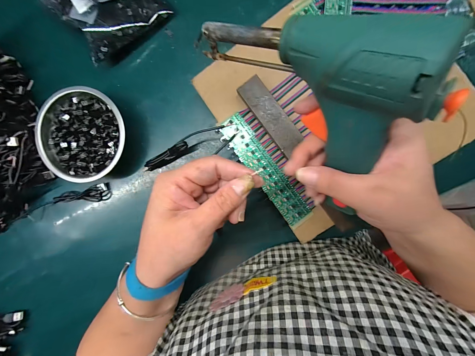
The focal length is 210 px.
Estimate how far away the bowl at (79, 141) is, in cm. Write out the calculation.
Endpoints: (79, 85), (79, 183)
Physical span ≈ 14.5 cm
Span in pixels = 183 - 85 = 98 px
Distance from the camera = focal length · physical span / span in pixels = 210 · 14.5 / 98 = 31.1 cm
